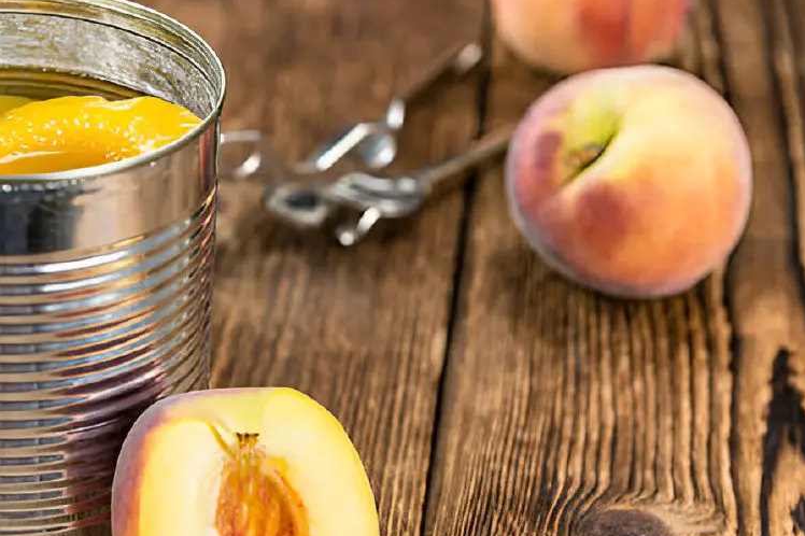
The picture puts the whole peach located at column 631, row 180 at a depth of 62.7 centimetres.
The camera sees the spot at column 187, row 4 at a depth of 82.7 centimetres.
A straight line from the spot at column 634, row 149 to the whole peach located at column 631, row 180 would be 0.9 centimetres long.
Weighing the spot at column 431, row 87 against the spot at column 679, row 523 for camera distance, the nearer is the spot at column 679, row 523.
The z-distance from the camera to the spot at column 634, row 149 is 62.8 centimetres.
